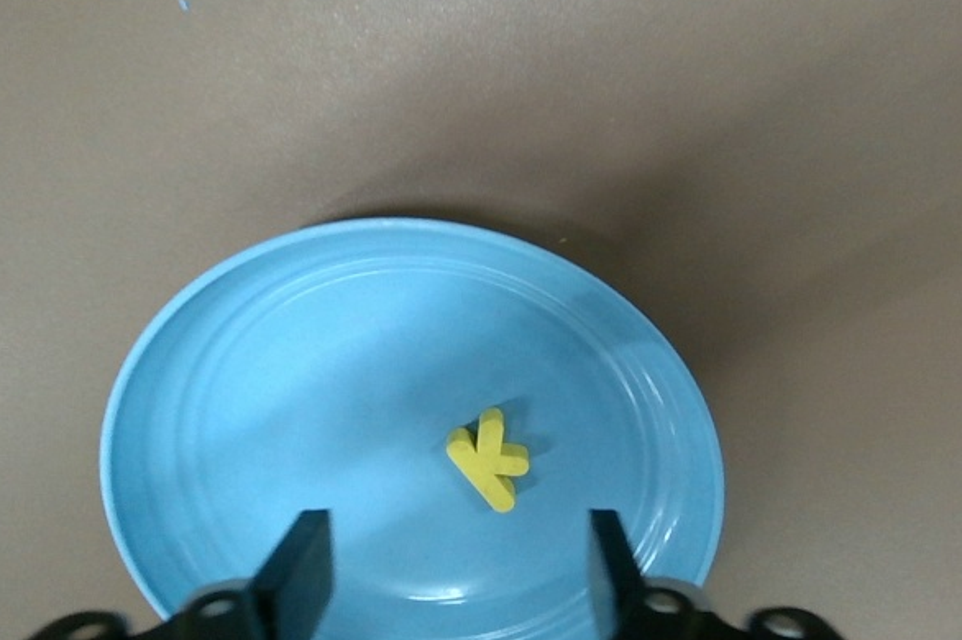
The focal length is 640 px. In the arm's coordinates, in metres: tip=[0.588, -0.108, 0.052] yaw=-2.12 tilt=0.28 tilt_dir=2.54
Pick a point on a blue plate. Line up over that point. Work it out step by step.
Blue plate: at (306, 379)
Where the gripper would land: (469, 431)
Gap right in the image ≈ -0.054 m
Gap up in the image ≈ 0.019 m
Image right, in the arm's axes = (cos(yaw), sin(yaw)) = (cos(-2.12), sin(-2.12)) = (-0.522, -0.853)
Image up, in the arm's axes = (-sin(yaw), cos(yaw)) = (0.853, -0.522)
Move = gap right × image right + gap up × image up = -0.054 × (-0.522, -0.853) + 0.019 × (0.853, -0.522) = (0.044, 0.036) m
New position = tip + move = (0.588, -0.108) + (0.044, 0.036) = (0.632, -0.072) m
Length of the move = √(0.044² + 0.036²) = 0.057 m
Lined up already (within 0.02 m)? 0.057 ≥ 0.02, so no
